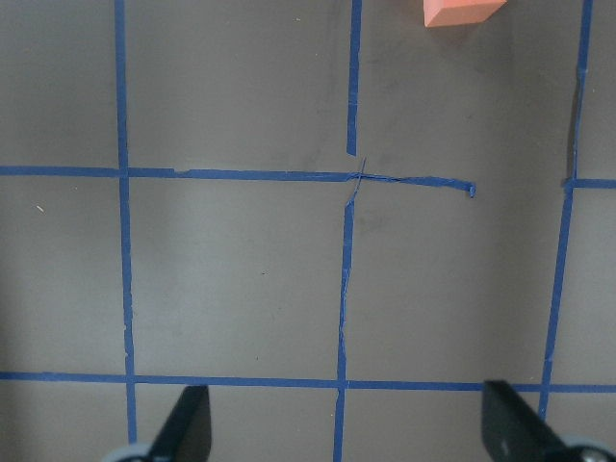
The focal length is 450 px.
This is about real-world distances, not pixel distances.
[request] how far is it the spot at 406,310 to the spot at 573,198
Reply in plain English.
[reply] That's roughly 21.7 cm.
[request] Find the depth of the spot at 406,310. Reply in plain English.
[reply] 50.4 cm from the camera.
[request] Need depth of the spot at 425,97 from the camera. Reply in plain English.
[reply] 46.7 cm or so.
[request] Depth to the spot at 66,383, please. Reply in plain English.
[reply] The depth is 51.9 cm.
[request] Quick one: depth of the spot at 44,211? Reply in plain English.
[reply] Somewhere near 48.7 cm.
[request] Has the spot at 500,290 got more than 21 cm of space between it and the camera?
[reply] yes
